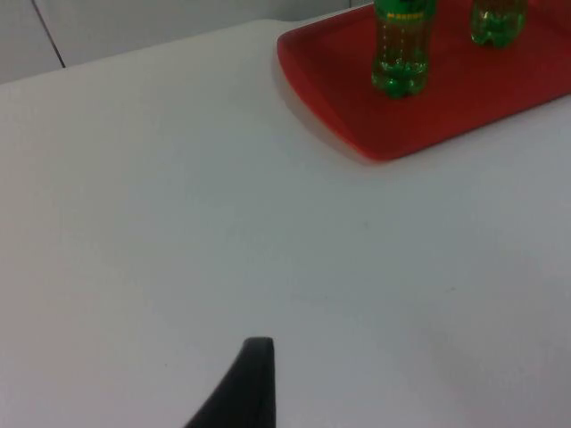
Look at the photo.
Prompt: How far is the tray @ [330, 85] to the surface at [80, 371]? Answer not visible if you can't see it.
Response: Around 15.8 in.

